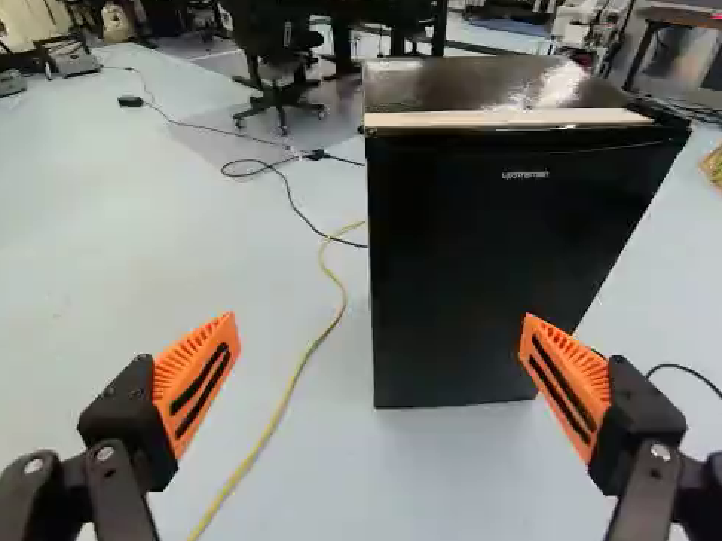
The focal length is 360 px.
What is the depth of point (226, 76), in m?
3.454
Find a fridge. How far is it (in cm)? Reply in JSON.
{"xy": [507, 263], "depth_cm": 64.2}
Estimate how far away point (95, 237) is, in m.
1.569
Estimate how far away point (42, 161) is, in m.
2.152
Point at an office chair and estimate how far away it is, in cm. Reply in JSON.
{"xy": [269, 18], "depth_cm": 187.4}
